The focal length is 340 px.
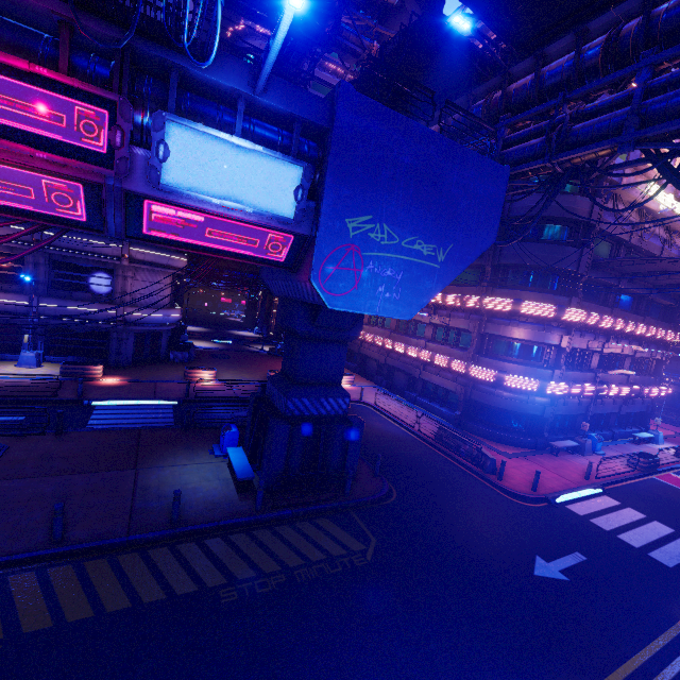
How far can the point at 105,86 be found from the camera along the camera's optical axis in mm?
7355

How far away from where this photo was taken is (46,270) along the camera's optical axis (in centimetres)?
2319

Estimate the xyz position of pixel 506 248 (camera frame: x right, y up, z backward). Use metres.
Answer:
(10.93, 6.04, -22.34)

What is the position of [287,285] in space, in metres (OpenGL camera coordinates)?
(-1.94, 2.01, -12.52)

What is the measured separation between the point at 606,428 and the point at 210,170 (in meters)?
33.6

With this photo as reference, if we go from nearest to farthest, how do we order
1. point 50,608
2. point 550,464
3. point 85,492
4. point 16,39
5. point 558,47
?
point 16,39 < point 50,608 < point 85,492 < point 558,47 < point 550,464

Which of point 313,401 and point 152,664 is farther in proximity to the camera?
point 313,401

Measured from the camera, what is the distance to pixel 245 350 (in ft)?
132

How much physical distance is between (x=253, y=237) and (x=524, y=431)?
71.4 ft

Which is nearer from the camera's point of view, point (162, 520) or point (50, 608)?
point (50, 608)

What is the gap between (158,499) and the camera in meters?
11.6

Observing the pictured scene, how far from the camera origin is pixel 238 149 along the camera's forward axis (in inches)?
324

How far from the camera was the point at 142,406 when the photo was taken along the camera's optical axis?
64.7 ft

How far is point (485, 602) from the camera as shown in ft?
32.0

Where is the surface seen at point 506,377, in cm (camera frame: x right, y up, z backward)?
(1059, -240, -2166)

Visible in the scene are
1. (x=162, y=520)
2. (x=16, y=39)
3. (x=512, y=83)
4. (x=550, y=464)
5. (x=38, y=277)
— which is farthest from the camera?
(x=38, y=277)

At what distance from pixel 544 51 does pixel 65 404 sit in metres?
27.6

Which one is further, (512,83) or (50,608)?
(512,83)

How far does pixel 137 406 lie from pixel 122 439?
4.79m

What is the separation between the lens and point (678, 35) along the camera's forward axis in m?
10.1

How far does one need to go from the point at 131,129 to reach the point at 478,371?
21.8 meters

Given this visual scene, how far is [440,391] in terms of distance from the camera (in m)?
27.2

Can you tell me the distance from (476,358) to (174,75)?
71.4 ft
